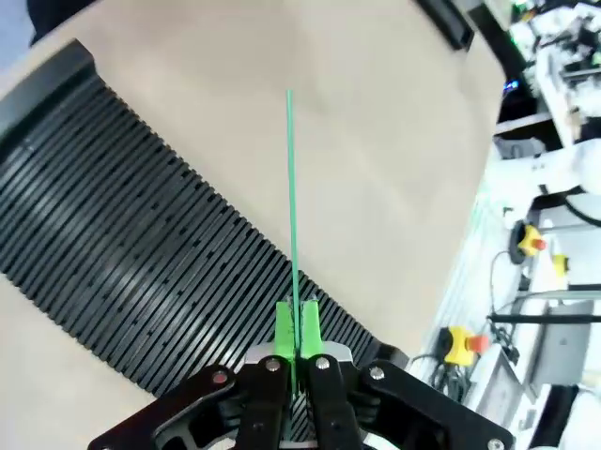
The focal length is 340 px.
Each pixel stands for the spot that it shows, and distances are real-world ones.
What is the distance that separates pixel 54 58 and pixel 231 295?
258 millimetres

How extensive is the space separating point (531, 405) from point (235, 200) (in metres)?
1.26

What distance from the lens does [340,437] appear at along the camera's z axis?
0.07 metres

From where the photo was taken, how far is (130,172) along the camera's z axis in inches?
9.96

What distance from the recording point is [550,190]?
0.74 metres

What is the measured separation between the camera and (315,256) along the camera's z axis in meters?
0.37

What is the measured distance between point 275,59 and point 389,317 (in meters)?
0.35

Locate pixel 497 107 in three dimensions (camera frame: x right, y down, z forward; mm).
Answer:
(479, -299, 694)

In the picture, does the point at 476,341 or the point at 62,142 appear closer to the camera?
the point at 62,142

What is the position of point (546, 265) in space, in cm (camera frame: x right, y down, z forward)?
(89.5, 13.0, 100.8)

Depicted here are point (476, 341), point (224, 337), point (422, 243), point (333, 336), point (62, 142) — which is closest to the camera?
point (62, 142)

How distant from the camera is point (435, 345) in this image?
2.261ft

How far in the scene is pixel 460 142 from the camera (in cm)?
56.5

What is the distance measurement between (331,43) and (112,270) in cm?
39.1

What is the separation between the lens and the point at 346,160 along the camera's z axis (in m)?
0.41

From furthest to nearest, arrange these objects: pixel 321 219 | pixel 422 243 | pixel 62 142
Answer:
pixel 422 243, pixel 321 219, pixel 62 142

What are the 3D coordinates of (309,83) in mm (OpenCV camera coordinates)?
(11, -179, 390)

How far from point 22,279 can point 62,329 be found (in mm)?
52

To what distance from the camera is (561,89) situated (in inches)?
64.68

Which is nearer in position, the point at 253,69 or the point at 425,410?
the point at 425,410

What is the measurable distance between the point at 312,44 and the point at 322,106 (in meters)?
0.09

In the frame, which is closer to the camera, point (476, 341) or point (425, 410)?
point (425, 410)

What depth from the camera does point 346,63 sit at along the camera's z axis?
43.0 centimetres
